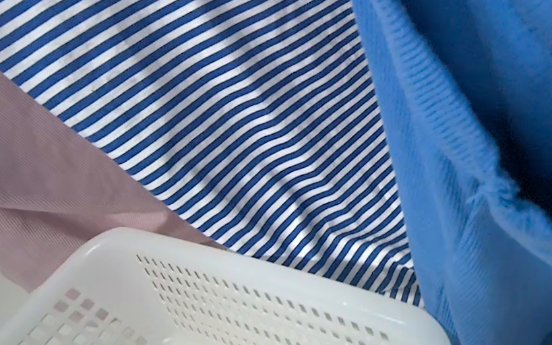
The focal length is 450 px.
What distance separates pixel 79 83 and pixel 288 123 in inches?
4.87

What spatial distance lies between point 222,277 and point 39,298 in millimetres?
158

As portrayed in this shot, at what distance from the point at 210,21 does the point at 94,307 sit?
0.257 metres

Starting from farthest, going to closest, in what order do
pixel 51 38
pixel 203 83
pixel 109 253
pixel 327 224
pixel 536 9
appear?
pixel 109 253 → pixel 327 224 → pixel 203 83 → pixel 51 38 → pixel 536 9

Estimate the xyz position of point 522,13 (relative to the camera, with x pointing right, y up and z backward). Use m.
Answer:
(0.048, 0.029, -0.079)

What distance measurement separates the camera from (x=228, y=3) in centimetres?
31.4

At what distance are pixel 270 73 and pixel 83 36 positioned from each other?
0.108m

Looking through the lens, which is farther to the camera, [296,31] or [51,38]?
[296,31]

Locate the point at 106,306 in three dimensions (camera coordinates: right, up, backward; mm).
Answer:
(-129, -100, -456)

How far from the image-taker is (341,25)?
0.355m

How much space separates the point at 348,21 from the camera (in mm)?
358

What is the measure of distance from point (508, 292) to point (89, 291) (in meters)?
0.370

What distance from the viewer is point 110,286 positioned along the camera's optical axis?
0.455 m

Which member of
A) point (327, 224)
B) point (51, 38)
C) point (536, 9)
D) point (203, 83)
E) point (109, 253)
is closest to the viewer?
point (536, 9)

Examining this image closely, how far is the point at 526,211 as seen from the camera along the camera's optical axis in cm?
8.9

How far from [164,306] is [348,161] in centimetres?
21.0

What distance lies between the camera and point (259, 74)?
329 mm

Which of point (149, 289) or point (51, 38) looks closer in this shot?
point (51, 38)

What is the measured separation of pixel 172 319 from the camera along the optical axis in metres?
0.468

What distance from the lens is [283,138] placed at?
343mm

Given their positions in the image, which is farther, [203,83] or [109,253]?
[109,253]

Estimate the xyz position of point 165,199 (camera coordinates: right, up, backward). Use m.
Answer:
(-0.065, -0.014, -0.332)

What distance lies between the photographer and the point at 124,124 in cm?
30.9
